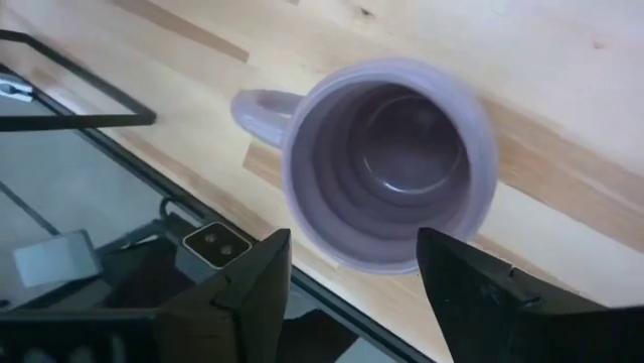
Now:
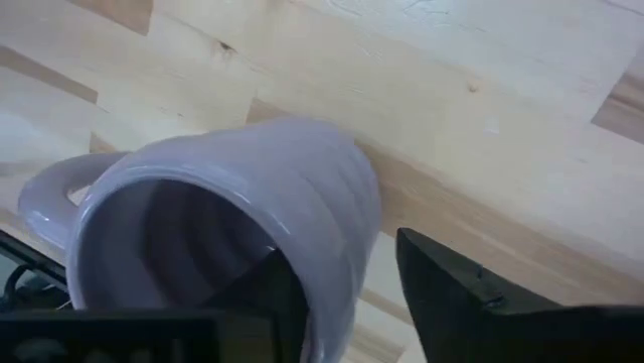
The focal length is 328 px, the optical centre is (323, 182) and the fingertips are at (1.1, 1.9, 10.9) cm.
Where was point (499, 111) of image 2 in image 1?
[625, 67]
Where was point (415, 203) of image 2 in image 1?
[528, 151]
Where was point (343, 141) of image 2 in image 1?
[469, 91]
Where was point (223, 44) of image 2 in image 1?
[364, 11]
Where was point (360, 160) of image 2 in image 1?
[483, 108]
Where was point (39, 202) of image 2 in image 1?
[247, 110]
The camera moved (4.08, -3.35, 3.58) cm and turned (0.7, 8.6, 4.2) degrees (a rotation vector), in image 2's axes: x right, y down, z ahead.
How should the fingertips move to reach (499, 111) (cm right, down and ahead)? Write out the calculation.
Match in image 1: (625, 67)
Lens distortion: small
Without the rotation = (625, 67) rotated by (-0.7, -8.6, -4.2) degrees = (536, 66)
Shift in y = 66 - 111 = -45 px
Pixels from centre = 66 - 182 = -116 px
Depth = (focal length * move down - pixels from centre * move ahead) / shift = (328 * (-3.35) - (-116) * 3.58) / (-45) = (-1098.8 - (-415.28)) / (-45) = -683.52 / (-45) = 15.2 cm
Right of the camera = (x - centre x) * depth / focal length = (499 - 323) * 15.2 / 328 = 8.2 cm
Down from the camera = (y - centre y) * depth / focal length = (111 - 182) * 15.2 / 328 = -3.3 cm
Offset = (right, down, depth) - fingertips = (8.2, -3.3, 15.2) - (1.1, 1.9, 10.9) = (7.1, -5.2, 4.3) cm
Between the fingers? no
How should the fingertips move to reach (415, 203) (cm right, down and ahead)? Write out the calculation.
Match in image 1: (528, 151)
Lens distortion: small
Without the rotation = (528, 151) rotated by (-0.7, -8.6, -4.2) degrees = (462, 145)
Shift in y = 145 - 203 = -58 px
Pixels from centre = 145 - 182 = -37 px
Depth = (focal length * move down - pixels from centre * move ahead) / shift = (328 * (-3.35) - (-37) * 3.58) / (-58) = (-1098.8 - (-132.46)) / (-58) = -966.34 / (-58) = 16.7 cm
Right of the camera = (x - centre x) * depth / focal length = (415 - 323) * 16.7 / 328 = 4.7 cm
Down from the camera = (y - centre y) * depth / focal length = (203 - 182) * 16.7 / 328 = 1.1 cm
Offset = (right, down, depth) - fingertips = (4.7, 1.1, 16.7) - (1.1, 1.9, 10.9) = (3.6, -0.8, 5.8) cm
Between the fingers? no
